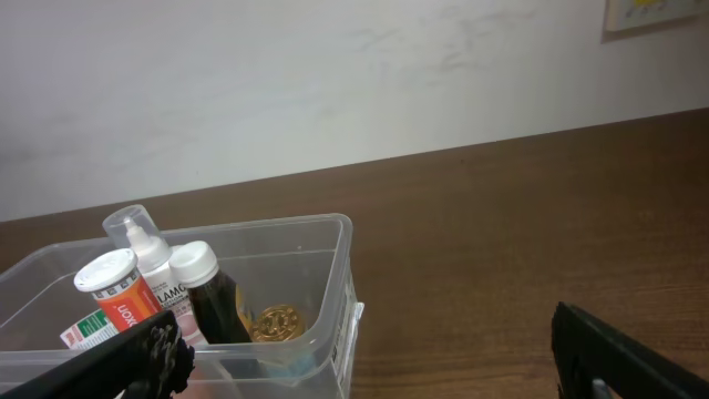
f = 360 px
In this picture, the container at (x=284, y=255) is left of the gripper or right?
Left, judging by the image.

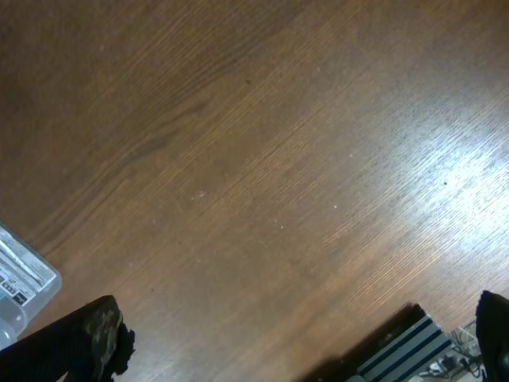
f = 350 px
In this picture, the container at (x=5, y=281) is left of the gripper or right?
Left, judging by the image.

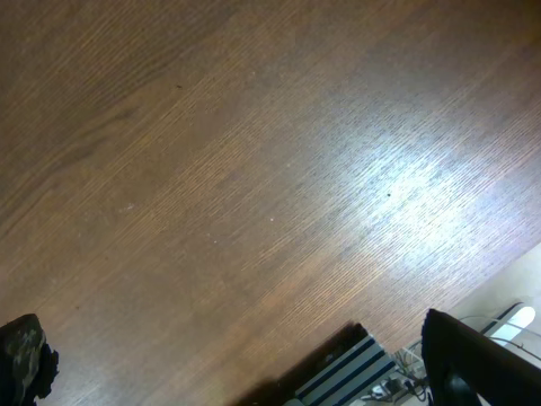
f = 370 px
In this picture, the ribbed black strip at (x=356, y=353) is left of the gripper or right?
Right, judging by the image.

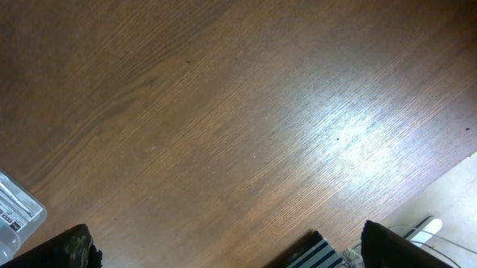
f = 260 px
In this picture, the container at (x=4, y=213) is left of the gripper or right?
Left, judging by the image.

